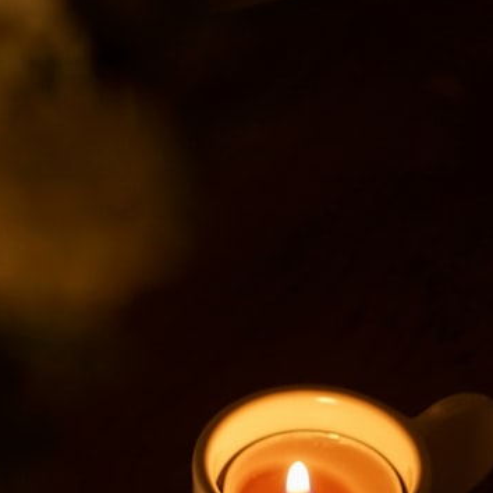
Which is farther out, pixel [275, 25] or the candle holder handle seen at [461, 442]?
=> Pixel [275, 25].
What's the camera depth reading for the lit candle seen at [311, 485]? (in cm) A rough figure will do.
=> 49 centimetres.
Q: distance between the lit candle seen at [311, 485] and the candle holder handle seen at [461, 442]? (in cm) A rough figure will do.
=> 4 centimetres.
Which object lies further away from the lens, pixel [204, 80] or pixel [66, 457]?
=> Pixel [204, 80].
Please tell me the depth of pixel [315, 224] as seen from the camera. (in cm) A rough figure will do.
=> 59 centimetres.
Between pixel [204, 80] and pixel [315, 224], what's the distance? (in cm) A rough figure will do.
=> 7 centimetres.
